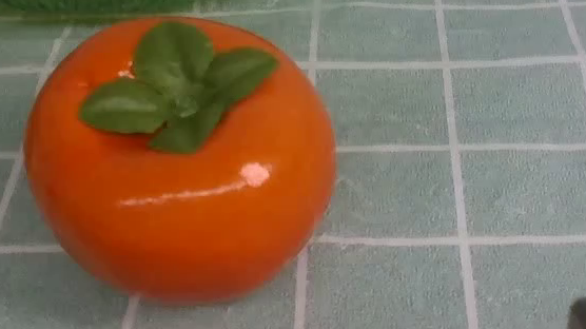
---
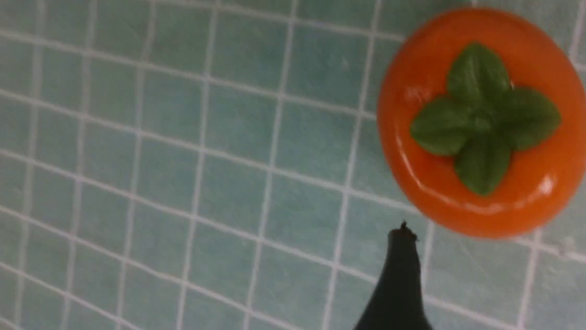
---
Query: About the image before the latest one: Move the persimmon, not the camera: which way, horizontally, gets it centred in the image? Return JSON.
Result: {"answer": "right"}
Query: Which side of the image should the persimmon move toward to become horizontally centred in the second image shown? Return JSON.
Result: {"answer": "left"}
